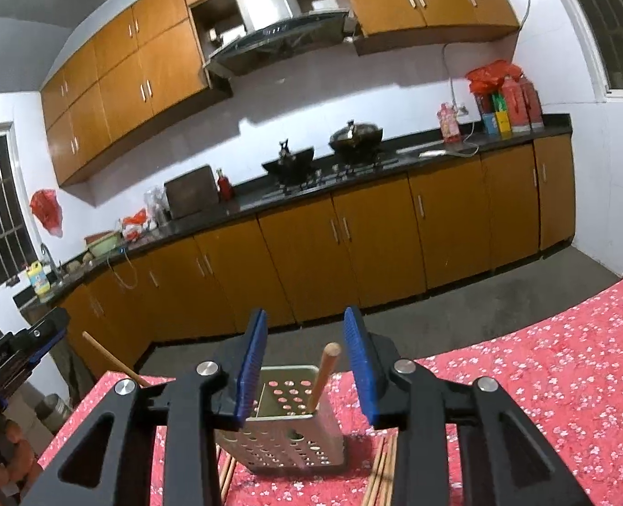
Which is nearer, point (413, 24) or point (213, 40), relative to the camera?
point (413, 24)

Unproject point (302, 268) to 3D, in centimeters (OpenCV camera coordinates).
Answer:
(-4.5, 7.7, 143.0)

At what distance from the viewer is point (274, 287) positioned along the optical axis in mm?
1487

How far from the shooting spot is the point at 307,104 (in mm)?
1629

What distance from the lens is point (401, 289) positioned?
1448 millimetres

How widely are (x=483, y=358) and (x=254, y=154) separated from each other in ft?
5.796

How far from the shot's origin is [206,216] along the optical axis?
1540mm

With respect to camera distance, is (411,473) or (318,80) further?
(318,80)

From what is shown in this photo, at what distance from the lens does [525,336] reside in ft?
1.069

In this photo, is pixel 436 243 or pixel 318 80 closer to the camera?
pixel 436 243

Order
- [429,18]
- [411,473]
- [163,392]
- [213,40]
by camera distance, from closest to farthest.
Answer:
[411,473]
[163,392]
[429,18]
[213,40]

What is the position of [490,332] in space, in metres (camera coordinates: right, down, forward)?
(0.817, 0.371, 1.061)

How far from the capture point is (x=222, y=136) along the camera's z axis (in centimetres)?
174.0

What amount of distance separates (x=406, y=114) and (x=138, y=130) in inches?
69.55

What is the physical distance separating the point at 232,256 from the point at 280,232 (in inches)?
11.62

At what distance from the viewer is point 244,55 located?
1.256 meters

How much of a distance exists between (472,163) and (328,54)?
1.136 metres

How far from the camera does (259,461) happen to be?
24.9 cm

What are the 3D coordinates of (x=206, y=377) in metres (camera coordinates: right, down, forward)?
(-0.031, 0.038, 0.074)

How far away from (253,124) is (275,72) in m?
0.389

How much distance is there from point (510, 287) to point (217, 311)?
1.694m

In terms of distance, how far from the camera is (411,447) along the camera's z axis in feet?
0.169

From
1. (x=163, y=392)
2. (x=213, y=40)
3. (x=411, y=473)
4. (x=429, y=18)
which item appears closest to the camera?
(x=411, y=473)
